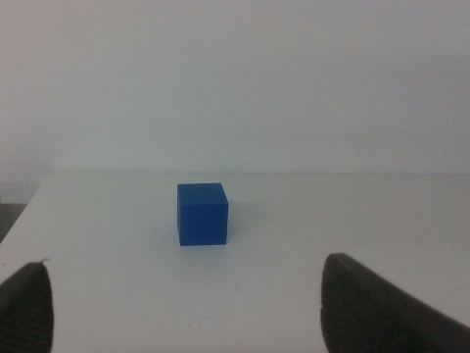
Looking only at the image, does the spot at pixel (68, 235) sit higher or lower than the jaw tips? higher
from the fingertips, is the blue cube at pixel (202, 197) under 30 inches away yes
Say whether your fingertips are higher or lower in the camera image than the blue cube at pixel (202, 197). lower
